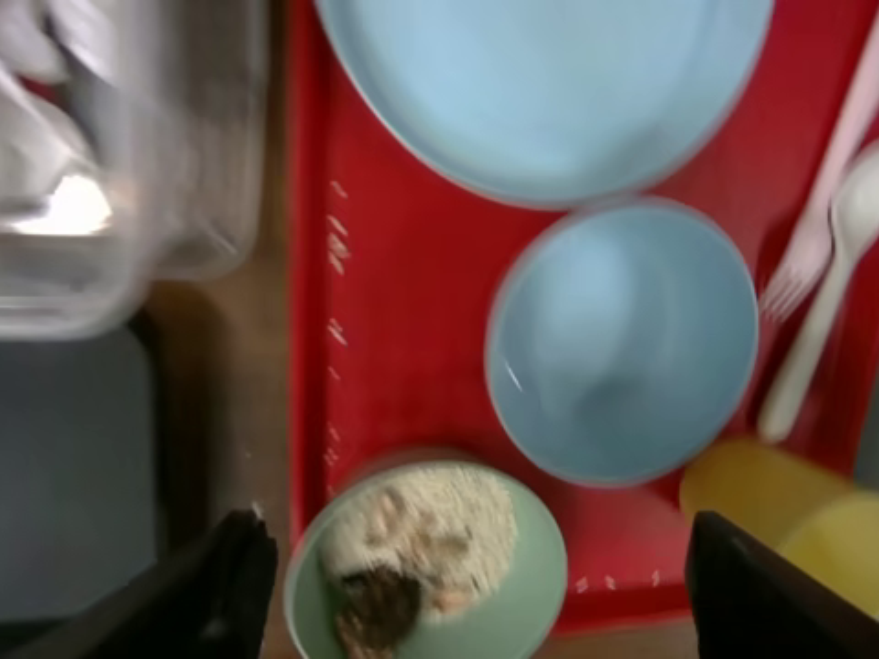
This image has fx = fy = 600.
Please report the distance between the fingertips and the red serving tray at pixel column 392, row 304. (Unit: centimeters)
approx. 18 centimeters
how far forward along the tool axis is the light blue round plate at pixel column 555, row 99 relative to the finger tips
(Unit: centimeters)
approx. 20 centimeters
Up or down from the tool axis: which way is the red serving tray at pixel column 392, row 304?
down
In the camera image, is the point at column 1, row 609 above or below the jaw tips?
below
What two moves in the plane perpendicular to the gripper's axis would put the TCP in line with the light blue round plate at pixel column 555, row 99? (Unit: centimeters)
3 centimeters to the right; 5 centimeters up
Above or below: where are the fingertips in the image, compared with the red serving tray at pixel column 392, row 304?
below
